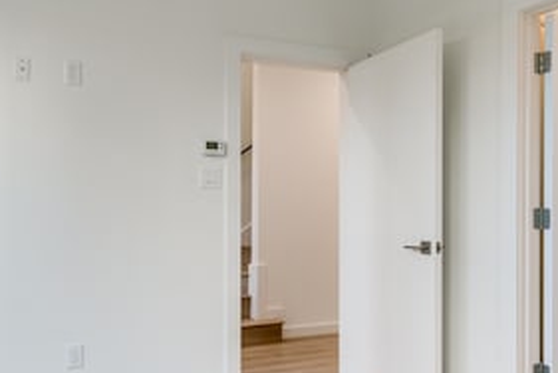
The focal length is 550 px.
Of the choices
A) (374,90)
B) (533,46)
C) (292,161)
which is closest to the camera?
(533,46)

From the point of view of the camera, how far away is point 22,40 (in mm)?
2634

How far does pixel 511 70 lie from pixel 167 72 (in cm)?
170

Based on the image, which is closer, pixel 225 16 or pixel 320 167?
pixel 225 16

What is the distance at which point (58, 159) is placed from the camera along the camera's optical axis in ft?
8.84

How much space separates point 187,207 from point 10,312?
41.6 inches

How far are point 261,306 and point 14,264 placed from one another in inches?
99.8

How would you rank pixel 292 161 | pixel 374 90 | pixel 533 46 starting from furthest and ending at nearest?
1. pixel 292 161
2. pixel 374 90
3. pixel 533 46

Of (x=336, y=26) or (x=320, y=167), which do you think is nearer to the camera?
(x=336, y=26)

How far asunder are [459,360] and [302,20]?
2.13m

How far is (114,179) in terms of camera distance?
2.83 meters

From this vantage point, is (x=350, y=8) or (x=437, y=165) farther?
(x=350, y=8)

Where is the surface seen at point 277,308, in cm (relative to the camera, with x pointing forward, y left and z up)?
(479, 4, -107)

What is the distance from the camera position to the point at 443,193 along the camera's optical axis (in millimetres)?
3090

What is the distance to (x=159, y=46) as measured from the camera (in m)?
2.97

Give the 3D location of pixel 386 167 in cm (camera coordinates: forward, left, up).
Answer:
(325, -60, 10)

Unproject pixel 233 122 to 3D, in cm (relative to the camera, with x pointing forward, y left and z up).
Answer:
(317, 27, 37)

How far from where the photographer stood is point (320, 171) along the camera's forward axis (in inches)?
203

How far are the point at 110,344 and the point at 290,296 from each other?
7.57 ft

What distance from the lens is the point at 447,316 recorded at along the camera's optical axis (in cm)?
305

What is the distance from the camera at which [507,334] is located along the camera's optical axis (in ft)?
8.90

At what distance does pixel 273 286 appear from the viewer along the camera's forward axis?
4.82 meters

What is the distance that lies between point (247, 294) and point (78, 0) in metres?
2.97
